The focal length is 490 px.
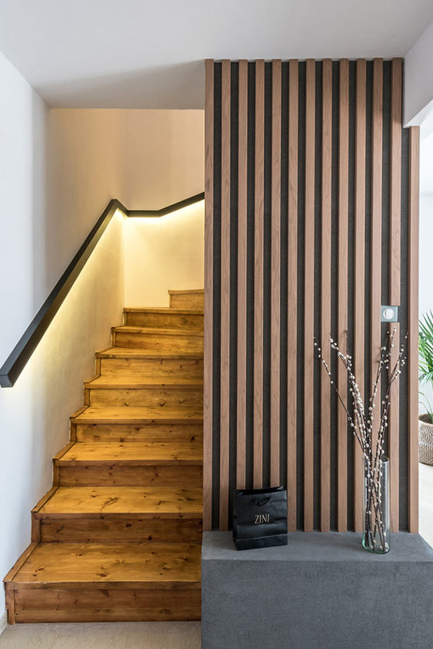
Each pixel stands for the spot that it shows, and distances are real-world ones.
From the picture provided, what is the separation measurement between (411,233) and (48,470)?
7.50ft

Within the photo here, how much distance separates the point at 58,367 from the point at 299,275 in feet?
5.15

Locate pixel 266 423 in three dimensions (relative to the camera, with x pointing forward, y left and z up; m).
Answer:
(2.27, -0.23, -0.46)

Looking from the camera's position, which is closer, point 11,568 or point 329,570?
point 329,570

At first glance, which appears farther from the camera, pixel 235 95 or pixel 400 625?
pixel 235 95

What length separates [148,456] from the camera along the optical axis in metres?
2.88

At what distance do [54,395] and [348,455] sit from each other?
170cm

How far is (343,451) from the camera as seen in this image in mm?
2231

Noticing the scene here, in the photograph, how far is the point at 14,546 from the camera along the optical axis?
2345 millimetres

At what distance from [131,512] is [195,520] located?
0.33 m

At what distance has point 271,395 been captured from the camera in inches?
88.7

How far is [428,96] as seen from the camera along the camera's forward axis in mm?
1982

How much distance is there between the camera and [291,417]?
7.35ft

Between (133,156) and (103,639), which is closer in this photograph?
(103,639)

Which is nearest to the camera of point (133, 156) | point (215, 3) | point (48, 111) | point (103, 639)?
point (215, 3)

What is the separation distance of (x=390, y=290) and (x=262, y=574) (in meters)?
1.33

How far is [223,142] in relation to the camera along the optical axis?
225 centimetres

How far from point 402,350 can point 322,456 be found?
600 millimetres

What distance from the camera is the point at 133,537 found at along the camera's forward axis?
2.55 metres

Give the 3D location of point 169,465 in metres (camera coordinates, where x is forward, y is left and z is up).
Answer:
(2.85, 0.27, -0.81)

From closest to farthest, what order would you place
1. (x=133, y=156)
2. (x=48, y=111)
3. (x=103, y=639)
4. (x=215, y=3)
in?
(x=215, y=3)
(x=103, y=639)
(x=48, y=111)
(x=133, y=156)

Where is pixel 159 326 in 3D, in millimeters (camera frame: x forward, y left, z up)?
(4391, 507, -21)

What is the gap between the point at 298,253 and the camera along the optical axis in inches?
89.8
